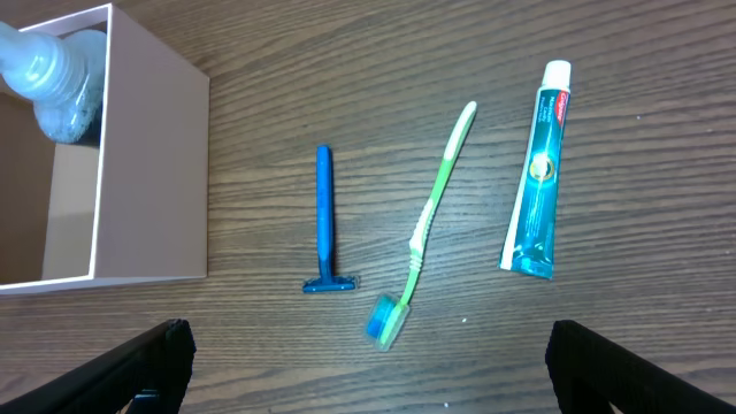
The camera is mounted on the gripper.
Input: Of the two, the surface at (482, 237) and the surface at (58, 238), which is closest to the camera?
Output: The surface at (482, 237)
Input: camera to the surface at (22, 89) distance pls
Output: ~8.9 in
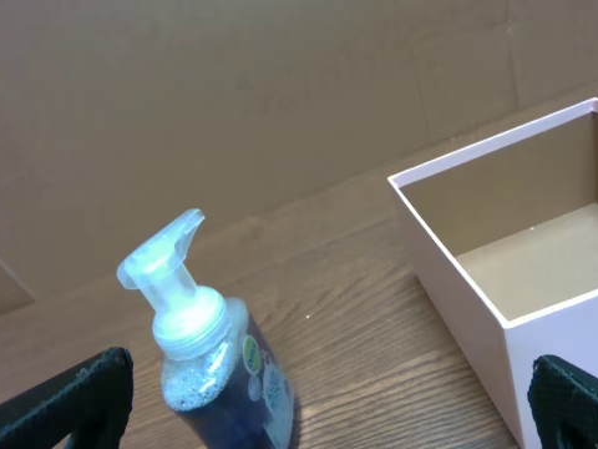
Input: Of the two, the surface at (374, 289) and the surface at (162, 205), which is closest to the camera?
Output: The surface at (374, 289)
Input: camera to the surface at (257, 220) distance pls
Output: ~24.1 in
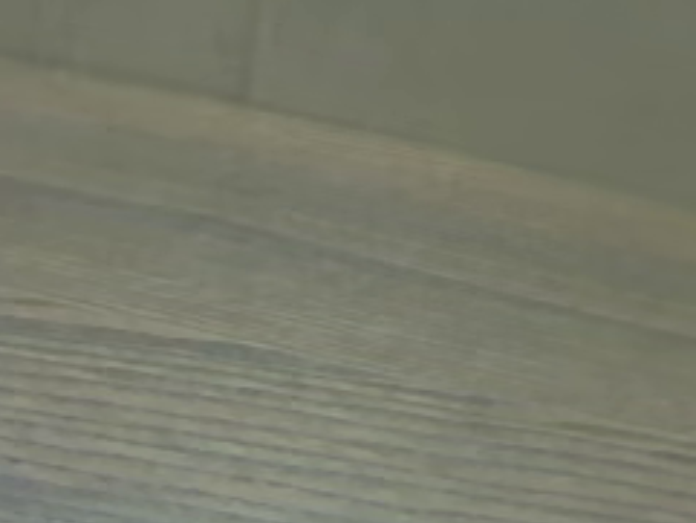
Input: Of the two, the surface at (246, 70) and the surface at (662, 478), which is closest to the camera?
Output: The surface at (662, 478)
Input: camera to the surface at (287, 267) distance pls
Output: ~18.6 in
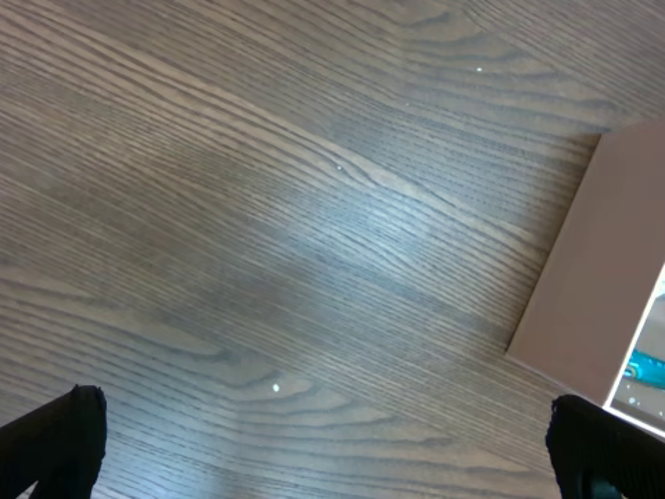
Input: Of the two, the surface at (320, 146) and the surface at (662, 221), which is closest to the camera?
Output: The surface at (662, 221)
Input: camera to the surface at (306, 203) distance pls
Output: ~12.3 in
